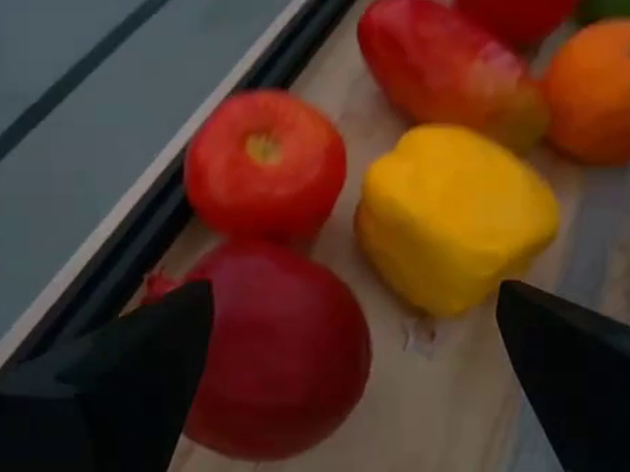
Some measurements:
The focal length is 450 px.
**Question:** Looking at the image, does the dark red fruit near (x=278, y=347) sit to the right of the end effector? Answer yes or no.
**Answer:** No.

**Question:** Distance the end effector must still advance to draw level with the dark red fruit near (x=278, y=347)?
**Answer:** 0.4 in.

